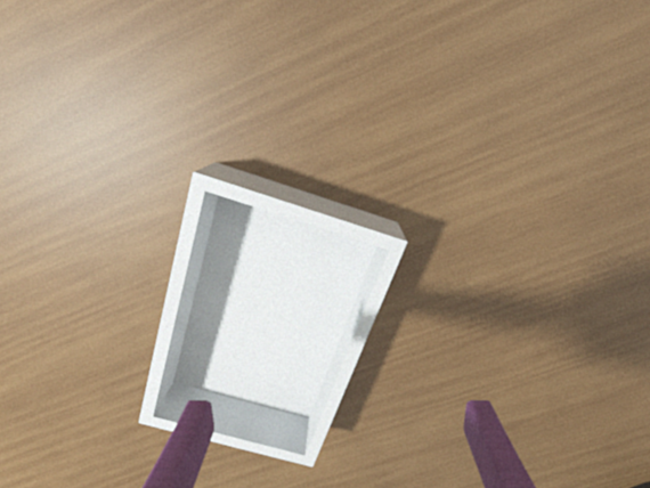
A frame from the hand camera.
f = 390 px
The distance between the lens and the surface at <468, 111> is 17 centimeters.
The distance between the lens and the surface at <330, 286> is 20 centimeters.
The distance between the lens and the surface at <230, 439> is 20 centimeters.
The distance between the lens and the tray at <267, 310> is 21 centimeters.
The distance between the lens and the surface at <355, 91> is 17 centimeters.
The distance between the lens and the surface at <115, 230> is 20 centimeters.
